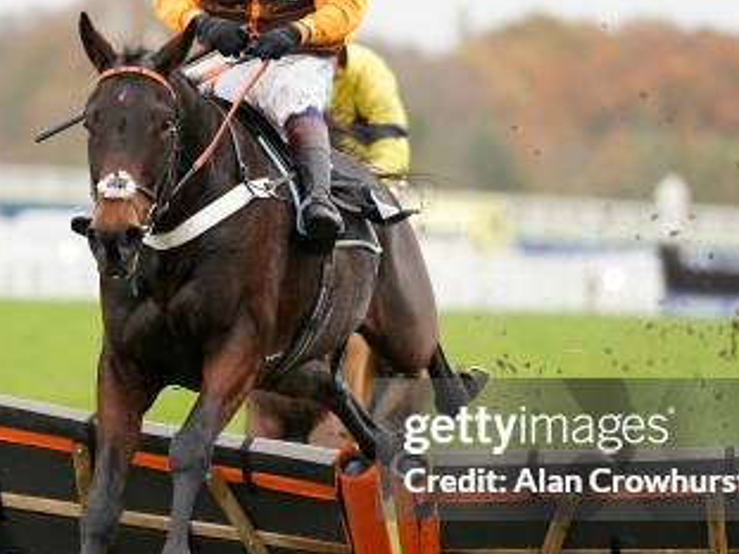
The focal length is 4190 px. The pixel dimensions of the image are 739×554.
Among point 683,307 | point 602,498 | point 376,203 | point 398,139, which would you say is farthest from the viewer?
point 683,307

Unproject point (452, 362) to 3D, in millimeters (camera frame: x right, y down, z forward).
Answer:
(398, 409, 20067)

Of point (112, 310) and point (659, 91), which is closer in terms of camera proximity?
point (112, 310)

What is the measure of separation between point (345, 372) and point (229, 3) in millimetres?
4273

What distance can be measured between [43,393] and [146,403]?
1620 centimetres

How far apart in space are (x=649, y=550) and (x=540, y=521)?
1.41 ft

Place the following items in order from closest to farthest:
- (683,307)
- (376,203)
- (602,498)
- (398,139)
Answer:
(602,498) < (376,203) < (398,139) < (683,307)

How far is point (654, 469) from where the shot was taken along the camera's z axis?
538 inches

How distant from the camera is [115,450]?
14.6 m

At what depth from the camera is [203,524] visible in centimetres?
1505

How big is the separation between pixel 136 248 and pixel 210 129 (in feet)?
5.13

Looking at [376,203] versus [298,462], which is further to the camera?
[376,203]

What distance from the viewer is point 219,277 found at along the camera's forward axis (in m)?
14.8

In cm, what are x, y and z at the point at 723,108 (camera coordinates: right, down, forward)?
(637, -304, 7573)

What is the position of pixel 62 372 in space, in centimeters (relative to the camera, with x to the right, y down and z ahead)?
(-254, 79, 3475)

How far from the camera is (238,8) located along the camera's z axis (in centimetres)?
1648

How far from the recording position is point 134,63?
14.2 metres

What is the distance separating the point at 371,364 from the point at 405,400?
1141 millimetres

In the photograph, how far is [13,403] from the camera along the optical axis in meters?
15.2

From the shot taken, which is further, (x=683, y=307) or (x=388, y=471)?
(x=683, y=307)

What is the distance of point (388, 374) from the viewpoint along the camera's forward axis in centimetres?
1943

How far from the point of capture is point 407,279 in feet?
60.9

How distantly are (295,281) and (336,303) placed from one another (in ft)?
2.74
